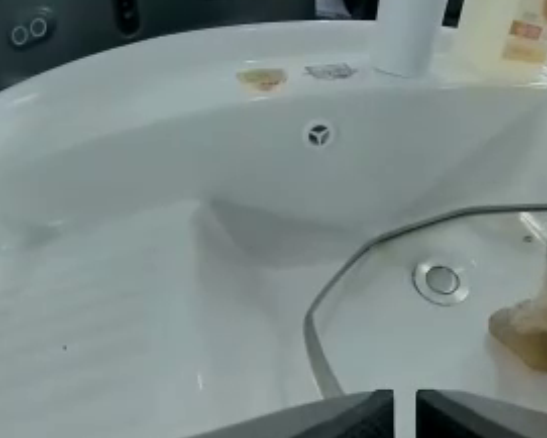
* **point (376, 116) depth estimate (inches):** 9
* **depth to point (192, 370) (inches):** 5
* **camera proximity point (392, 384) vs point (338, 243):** point (392, 384)
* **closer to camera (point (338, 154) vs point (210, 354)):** point (210, 354)
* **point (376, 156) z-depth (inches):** 10
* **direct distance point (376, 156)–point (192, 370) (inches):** 8
